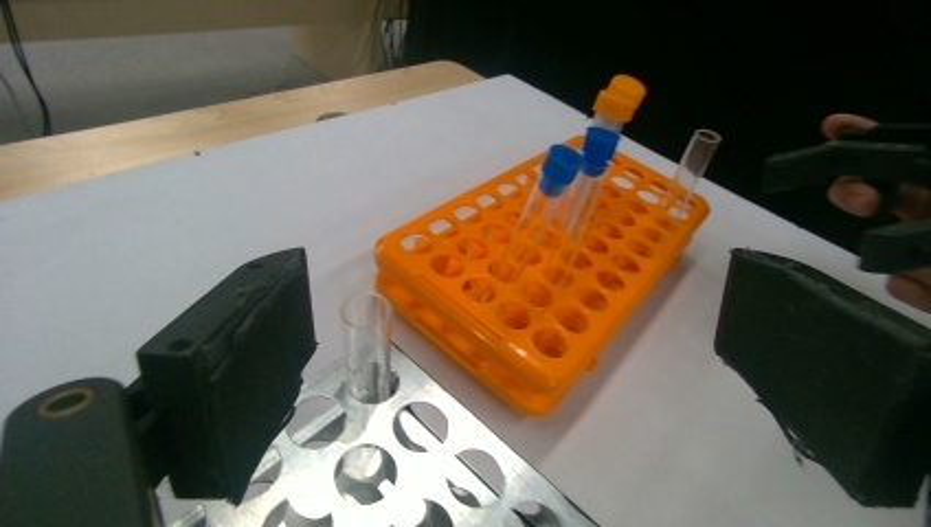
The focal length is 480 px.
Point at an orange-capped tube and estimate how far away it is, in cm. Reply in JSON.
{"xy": [618, 102], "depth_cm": 25.7}
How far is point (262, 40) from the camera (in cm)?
215.6
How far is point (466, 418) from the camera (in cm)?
16.3
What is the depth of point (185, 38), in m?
2.02
